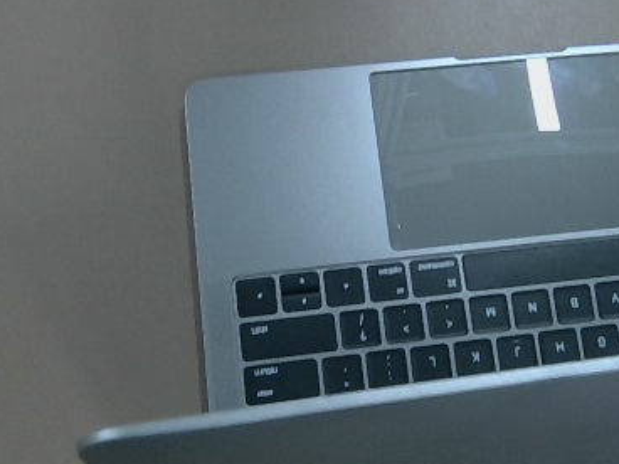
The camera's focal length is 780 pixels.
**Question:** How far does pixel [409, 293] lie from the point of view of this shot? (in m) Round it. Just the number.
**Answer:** 0.34

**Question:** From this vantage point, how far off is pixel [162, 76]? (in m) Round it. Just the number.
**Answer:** 0.37

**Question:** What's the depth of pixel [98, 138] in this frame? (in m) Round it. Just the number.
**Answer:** 0.36

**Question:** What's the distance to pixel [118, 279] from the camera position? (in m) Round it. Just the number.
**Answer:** 0.35

